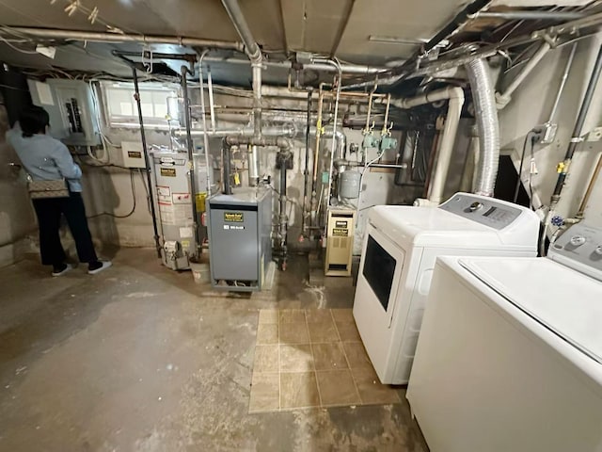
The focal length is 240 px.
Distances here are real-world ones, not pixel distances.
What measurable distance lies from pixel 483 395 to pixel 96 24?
3.24 meters

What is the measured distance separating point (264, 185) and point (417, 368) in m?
2.29

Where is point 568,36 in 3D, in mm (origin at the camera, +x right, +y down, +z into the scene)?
(1747, -1238, 1553)

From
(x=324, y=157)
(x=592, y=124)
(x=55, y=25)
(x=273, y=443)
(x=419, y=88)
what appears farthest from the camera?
(x=324, y=157)

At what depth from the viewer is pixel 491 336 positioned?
86cm

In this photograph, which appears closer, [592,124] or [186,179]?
[592,124]

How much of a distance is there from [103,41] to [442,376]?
3.37m

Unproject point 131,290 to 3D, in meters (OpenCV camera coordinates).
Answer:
(-1.83, 0.69, 2.56)

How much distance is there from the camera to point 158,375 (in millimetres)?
1650

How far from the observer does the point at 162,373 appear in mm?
1665

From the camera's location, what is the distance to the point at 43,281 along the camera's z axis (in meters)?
2.64

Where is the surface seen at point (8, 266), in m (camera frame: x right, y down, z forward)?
(-3.52, 0.48, 2.87)

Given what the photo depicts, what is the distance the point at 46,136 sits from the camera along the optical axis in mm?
2443

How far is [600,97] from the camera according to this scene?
1519mm

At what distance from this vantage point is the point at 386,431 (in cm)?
137

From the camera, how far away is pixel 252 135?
2.68m

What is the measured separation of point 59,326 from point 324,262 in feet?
8.60

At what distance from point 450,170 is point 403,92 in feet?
3.87

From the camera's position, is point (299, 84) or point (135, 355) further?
point (299, 84)

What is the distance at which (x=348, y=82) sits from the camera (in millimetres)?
2742

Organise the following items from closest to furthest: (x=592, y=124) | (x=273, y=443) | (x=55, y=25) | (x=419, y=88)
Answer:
(x=273, y=443) < (x=592, y=124) < (x=55, y=25) < (x=419, y=88)

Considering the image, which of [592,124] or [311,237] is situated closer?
[592,124]

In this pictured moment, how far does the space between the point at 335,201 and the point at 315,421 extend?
2282 millimetres
